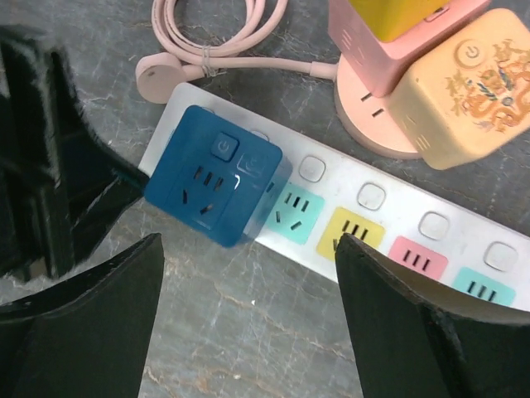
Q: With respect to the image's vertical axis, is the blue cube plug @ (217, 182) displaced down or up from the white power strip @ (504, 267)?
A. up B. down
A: A. up
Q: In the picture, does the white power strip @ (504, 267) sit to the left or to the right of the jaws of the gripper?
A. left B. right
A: B. right
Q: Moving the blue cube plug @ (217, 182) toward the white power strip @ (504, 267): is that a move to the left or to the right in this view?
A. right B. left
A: A. right
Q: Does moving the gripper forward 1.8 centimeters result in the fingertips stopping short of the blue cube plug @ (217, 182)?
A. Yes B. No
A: A. Yes
